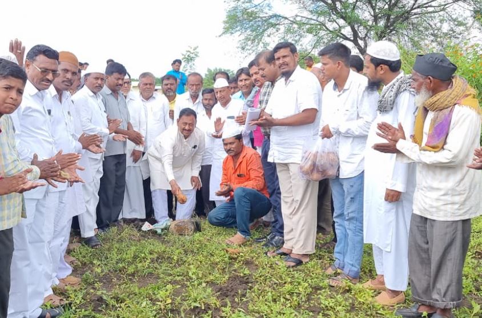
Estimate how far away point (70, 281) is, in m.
4.092
